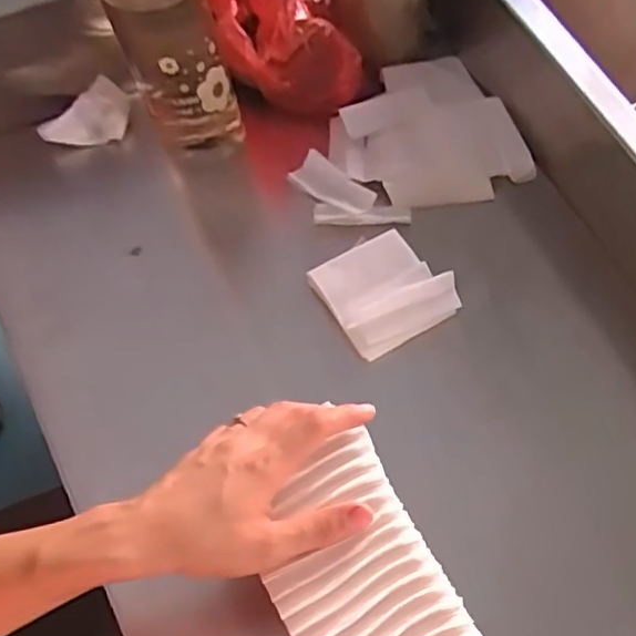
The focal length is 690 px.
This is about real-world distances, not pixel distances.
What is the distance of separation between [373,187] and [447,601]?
415mm

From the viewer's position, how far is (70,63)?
0.790 metres

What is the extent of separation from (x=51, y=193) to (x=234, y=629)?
0.458 m

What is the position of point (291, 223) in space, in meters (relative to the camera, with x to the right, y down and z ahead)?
(-0.016, -0.079, 0.684)

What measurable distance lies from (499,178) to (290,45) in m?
0.213

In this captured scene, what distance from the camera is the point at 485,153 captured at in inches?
26.97

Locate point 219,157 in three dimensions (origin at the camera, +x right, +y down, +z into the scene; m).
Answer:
(-0.083, -0.143, 0.742)

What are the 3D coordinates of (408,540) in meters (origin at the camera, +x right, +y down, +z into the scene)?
(0.056, 0.138, 0.411)

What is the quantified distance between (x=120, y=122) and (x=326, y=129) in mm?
192

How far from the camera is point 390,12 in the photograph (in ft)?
2.364

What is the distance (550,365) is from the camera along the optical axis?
1.930ft

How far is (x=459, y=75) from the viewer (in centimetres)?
75.0

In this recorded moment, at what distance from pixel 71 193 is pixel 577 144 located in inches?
19.23

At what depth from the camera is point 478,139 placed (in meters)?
0.693

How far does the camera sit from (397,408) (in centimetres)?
60.5

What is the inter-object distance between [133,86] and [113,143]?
2.32 inches

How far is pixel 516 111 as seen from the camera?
736 millimetres

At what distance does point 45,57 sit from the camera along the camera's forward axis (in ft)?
2.552
